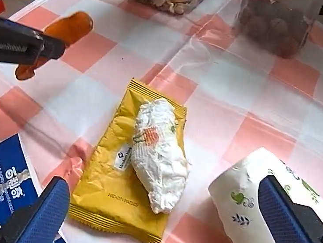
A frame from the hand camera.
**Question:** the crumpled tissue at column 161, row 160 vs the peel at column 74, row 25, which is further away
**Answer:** The peel

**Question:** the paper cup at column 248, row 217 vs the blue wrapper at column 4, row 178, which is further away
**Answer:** The blue wrapper

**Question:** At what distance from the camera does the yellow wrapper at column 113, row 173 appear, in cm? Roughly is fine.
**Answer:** ~21 cm

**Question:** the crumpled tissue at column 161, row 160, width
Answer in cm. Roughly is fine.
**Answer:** ~4 cm

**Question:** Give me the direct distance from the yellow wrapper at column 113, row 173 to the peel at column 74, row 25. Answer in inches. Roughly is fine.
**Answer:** ~5 in

